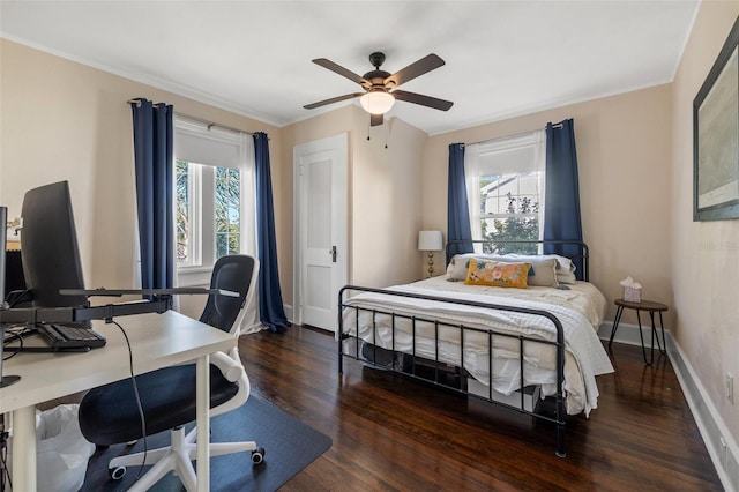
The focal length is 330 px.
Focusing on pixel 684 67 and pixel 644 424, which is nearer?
pixel 644 424

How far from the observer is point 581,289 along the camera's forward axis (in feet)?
10.1

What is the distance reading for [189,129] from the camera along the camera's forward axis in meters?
3.39

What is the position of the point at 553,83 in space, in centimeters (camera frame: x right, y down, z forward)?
(181, -159, 323)

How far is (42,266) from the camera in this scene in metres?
0.94

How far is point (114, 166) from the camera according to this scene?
289 cm

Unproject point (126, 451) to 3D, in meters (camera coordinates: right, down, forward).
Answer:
(-1.27, 1.07, 1.72)

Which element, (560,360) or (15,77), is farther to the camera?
(15,77)

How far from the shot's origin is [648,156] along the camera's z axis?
3.25m

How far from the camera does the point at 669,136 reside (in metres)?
3.14

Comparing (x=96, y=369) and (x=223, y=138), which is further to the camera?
(x=223, y=138)

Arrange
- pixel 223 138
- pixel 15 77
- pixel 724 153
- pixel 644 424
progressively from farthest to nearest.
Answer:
1. pixel 223 138
2. pixel 15 77
3. pixel 644 424
4. pixel 724 153

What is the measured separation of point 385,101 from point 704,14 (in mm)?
2031

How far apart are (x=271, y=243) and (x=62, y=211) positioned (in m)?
3.12

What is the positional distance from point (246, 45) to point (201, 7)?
45 centimetres

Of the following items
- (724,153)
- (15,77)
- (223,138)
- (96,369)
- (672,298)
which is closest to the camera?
(96,369)

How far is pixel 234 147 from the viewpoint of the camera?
12.4 feet

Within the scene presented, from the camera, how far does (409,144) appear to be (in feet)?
14.9

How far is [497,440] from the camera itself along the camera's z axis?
5.93ft

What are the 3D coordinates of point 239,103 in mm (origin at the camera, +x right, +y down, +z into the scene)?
(-1444, -1585, 3668)

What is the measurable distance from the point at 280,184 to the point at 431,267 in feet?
7.74

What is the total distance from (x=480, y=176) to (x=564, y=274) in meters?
1.63

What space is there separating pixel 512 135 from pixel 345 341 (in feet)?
10.3
